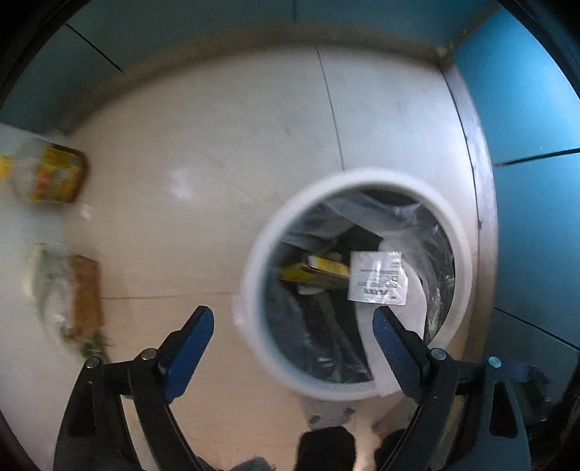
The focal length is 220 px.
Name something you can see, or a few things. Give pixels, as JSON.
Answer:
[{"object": "printed white wrapper", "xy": [376, 277]}, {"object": "yellow box", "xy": [315, 274]}, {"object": "brown carton", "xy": [83, 293]}, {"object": "yellow-labelled bottle", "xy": [54, 177]}, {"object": "round white-rimmed trash bin", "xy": [254, 275]}, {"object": "white tissue", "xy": [401, 315]}]

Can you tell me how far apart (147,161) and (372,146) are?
0.441 metres

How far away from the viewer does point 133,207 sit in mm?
360

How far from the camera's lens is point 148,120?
350 mm

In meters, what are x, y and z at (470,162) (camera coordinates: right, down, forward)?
(0.435, -0.196, 0.366)

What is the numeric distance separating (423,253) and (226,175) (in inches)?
13.02

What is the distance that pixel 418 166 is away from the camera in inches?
14.20

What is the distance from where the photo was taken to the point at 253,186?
0.363 metres

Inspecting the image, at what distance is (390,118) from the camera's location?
0.357 meters

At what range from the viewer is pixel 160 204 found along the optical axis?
0.361 meters

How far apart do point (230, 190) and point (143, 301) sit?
0.290 metres

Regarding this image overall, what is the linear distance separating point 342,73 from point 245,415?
2.566ft

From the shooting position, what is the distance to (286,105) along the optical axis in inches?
13.92

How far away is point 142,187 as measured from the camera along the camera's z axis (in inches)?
14.08

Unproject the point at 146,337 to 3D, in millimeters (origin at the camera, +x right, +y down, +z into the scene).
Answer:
(-312, 203, 374)
